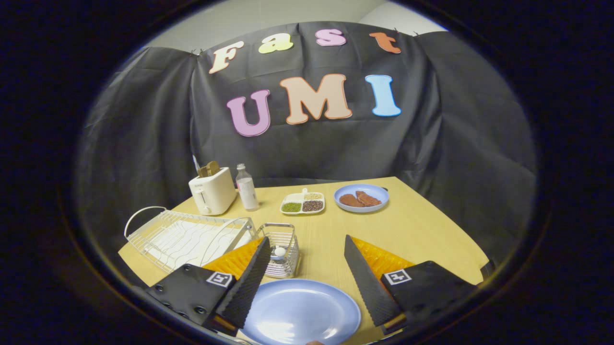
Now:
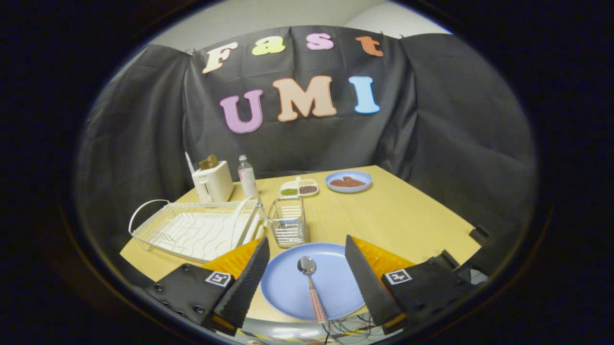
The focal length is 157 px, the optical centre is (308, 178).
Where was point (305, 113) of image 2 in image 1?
[316, 115]
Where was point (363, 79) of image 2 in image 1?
[381, 78]
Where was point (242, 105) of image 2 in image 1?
[249, 106]
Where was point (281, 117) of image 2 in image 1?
[290, 119]
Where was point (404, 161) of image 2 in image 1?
[426, 172]
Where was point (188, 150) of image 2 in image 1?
[195, 153]
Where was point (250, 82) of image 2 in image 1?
[257, 82]
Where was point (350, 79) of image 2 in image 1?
[366, 78]
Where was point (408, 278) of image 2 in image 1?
on the gripper
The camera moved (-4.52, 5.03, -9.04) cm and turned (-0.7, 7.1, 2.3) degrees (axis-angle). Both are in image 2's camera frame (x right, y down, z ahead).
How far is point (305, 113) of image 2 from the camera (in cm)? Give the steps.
Same point in image 1: (316, 115)
Lens distortion: too large to triangulate
Depth ≈ 85.9 cm
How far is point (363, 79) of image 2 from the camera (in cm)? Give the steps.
Same point in image 1: (381, 78)
Lens distortion: too large to triangulate
Depth ≈ 78.4 cm
